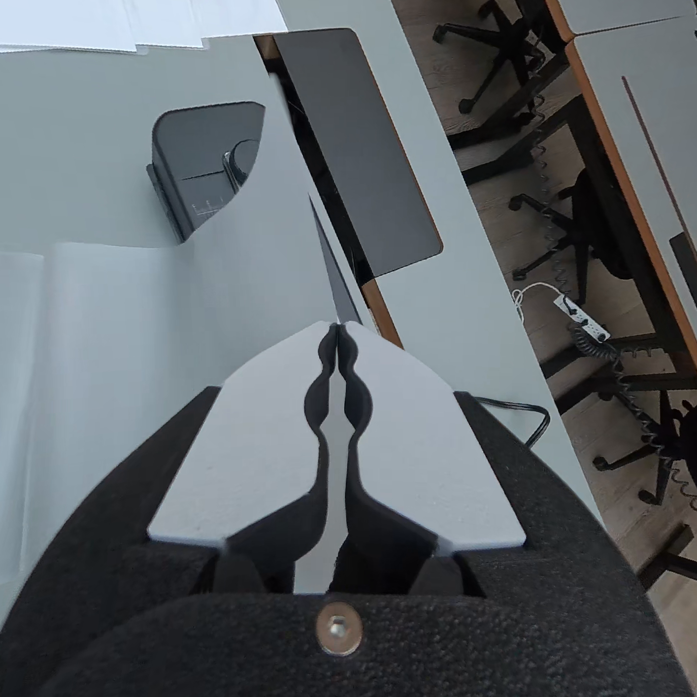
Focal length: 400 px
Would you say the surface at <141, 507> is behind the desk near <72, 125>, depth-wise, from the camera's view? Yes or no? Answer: no
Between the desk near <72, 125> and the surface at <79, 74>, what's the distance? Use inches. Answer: 1.8 inches
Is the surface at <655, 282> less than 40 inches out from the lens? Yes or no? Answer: no
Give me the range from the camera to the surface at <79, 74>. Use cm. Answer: 31.5 centimetres
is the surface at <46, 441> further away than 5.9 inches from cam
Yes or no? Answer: yes
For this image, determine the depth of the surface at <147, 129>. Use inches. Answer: 13.0 inches
